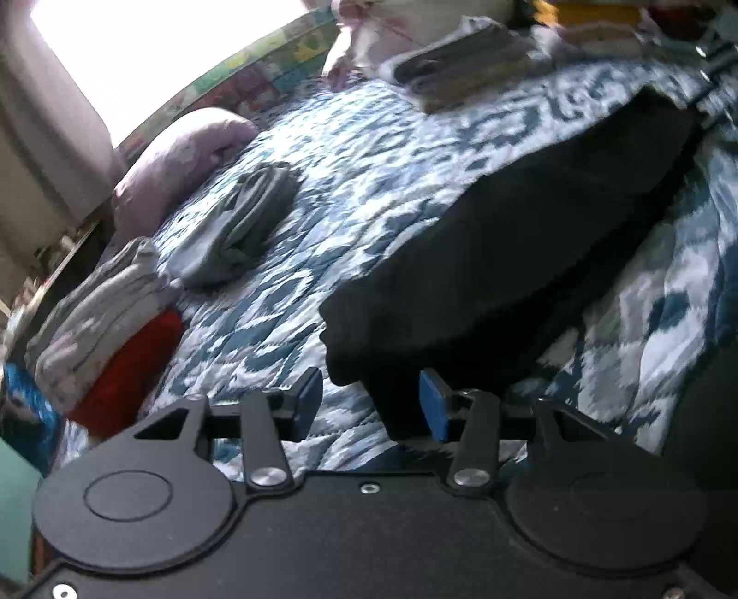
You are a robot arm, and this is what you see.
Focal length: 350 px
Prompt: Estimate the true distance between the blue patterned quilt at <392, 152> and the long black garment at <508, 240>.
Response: 29.7 cm

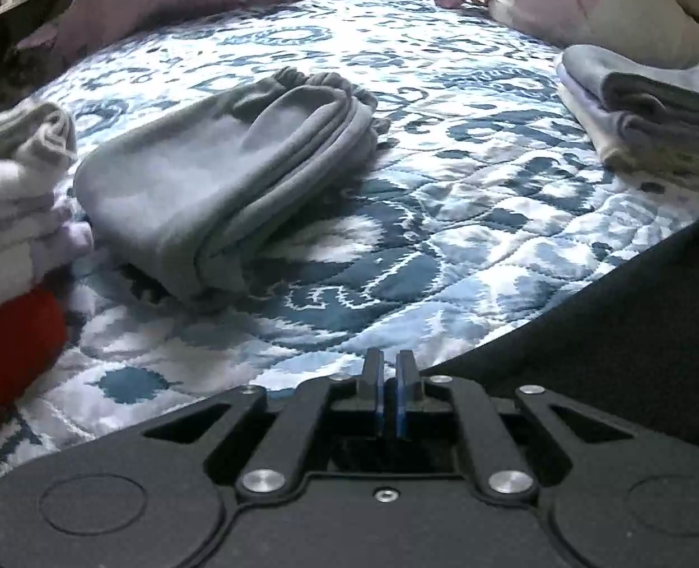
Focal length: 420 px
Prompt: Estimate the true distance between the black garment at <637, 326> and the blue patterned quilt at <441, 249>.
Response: 13.5 cm

